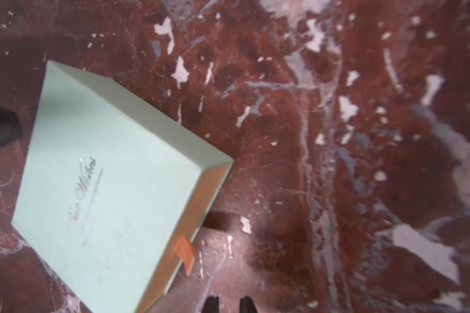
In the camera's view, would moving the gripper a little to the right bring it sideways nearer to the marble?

yes

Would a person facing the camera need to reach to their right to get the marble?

no

